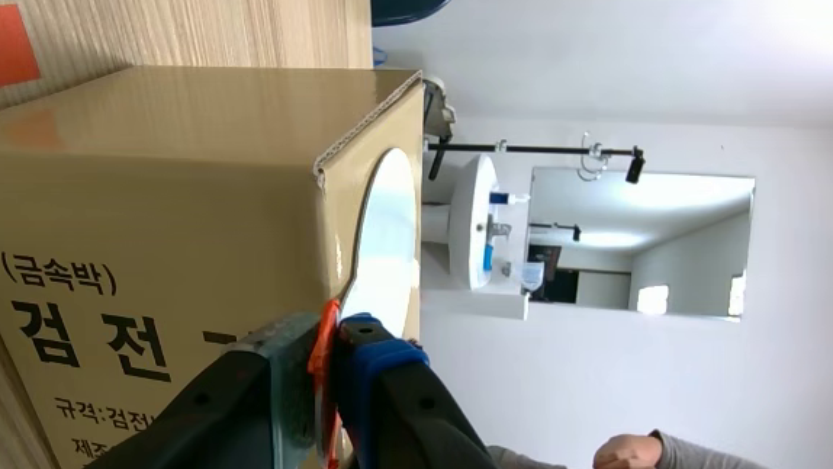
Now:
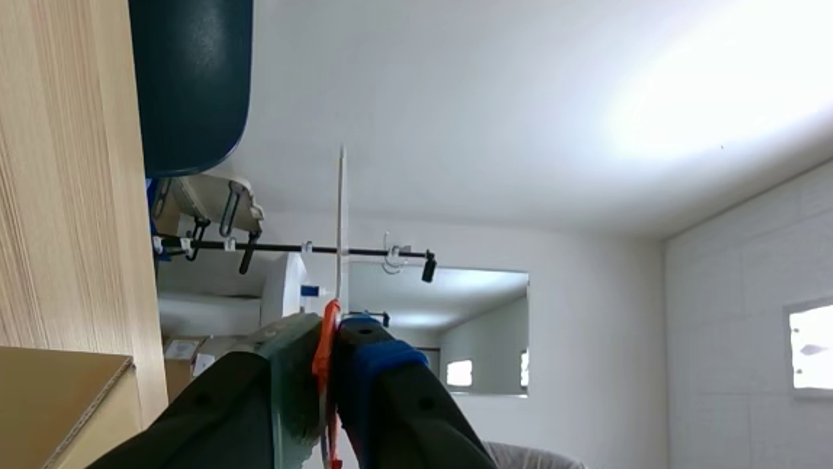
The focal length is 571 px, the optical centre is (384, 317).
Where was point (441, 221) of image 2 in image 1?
[651, 121]
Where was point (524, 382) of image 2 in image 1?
[735, 311]
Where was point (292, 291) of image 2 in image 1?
[481, 198]
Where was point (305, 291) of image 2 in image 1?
[494, 198]
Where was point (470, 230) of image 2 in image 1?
[685, 131]
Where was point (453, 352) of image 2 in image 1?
[647, 276]
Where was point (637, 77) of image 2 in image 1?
out of view
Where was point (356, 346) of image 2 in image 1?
on the gripper
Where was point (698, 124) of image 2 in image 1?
out of view
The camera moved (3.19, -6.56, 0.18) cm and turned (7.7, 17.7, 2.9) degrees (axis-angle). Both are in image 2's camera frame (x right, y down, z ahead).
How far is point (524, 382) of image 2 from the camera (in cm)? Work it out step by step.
In image 1: (735, 311)
Lens distortion: small
With the camera's turn undone = (735, 311) rotated by (-7.7, -17.7, -2.9) degrees = (527, 373)
Parallax in y = 373 - 382 = -9 px, too small to triangulate
Depth ≈ 257.7 cm
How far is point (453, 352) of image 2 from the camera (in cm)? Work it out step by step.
In image 1: (647, 276)
Lens distortion: small
With the camera's turn undone = (647, 276) rotated by (-7.7, -17.7, -2.9) degrees = (454, 346)
Parallax in y = 346 - 352 = -6 px, too small to triangulate
Depth ≈ 309.2 cm
